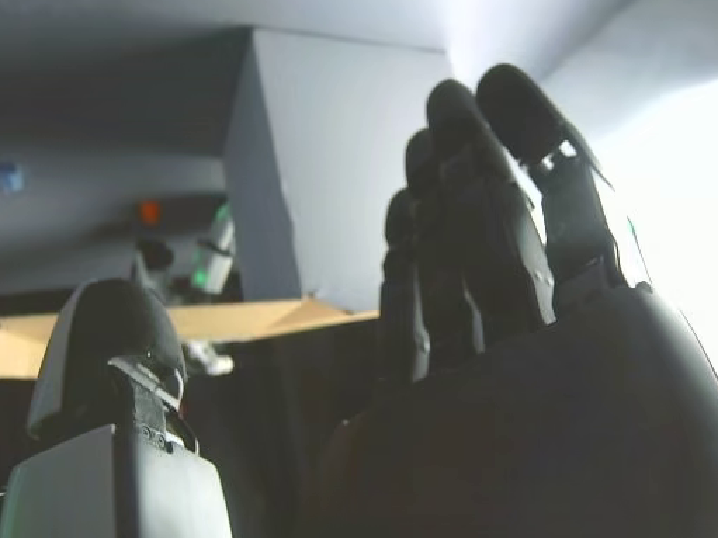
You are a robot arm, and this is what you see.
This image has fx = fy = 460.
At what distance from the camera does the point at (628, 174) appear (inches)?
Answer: That's 12.9 in.
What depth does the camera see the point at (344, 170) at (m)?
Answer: That's 0.289 m.
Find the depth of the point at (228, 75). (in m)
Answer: I'd say 0.336 m.
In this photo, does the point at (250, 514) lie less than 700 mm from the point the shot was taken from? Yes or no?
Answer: No.
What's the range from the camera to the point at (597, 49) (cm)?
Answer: 34.8 cm.
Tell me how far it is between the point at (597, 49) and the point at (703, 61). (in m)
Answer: Roughly 0.095 m.
